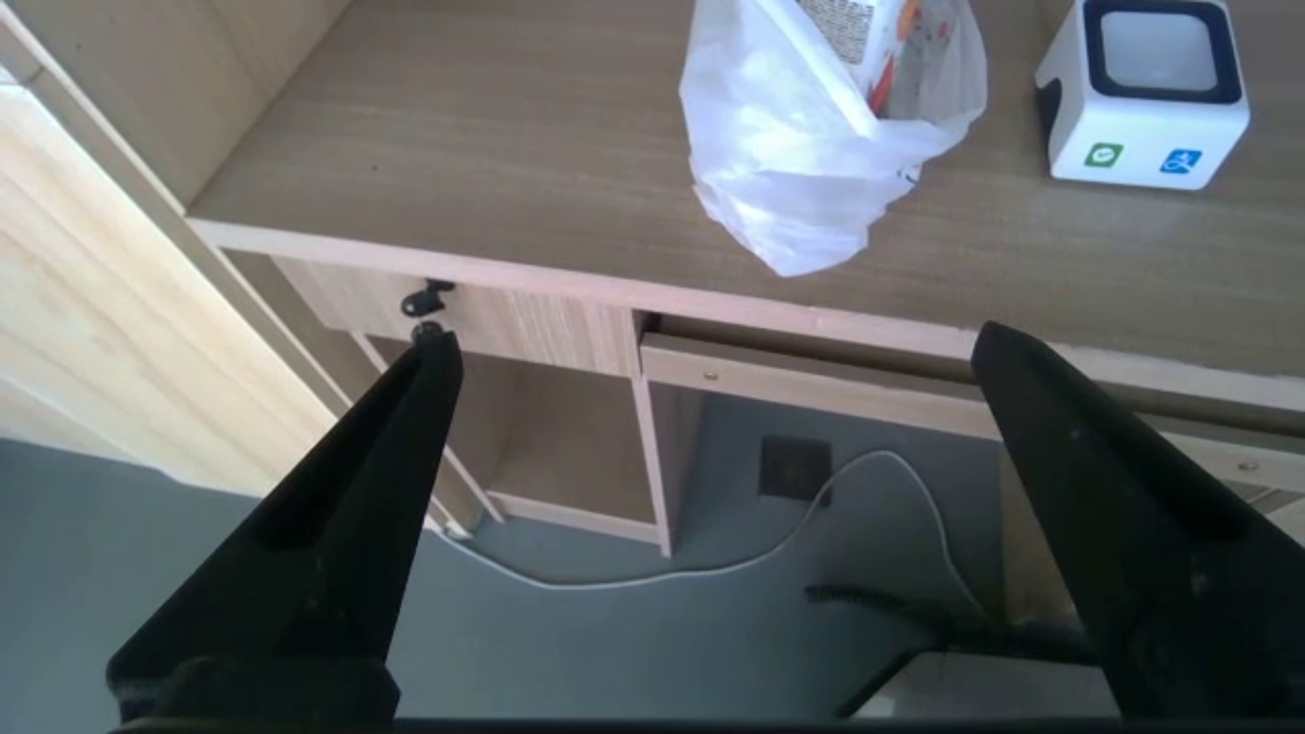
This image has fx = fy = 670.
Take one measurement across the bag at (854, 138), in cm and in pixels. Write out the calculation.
Real size: about 15.1 cm
Edge pixels: (688, 138), (961, 138)
Size in pixels = 961 - 688 = 273 px
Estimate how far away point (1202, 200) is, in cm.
42.4
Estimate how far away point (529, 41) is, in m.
0.535
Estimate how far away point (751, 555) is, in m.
1.029
